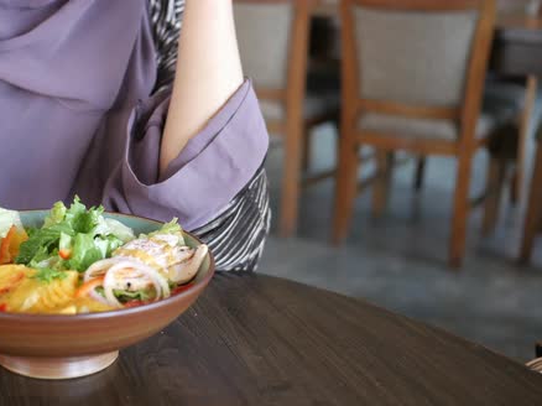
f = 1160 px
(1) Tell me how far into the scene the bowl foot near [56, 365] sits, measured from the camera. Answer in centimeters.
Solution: 77.5 centimeters
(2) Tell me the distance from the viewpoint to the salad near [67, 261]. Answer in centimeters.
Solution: 79.8 centimeters
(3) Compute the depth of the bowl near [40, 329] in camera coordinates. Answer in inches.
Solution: 28.1 inches
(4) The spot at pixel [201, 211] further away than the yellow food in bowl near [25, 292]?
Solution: yes
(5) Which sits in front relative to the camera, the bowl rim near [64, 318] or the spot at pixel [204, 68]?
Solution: the bowl rim near [64, 318]
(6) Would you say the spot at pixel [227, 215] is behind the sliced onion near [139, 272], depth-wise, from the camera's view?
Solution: yes
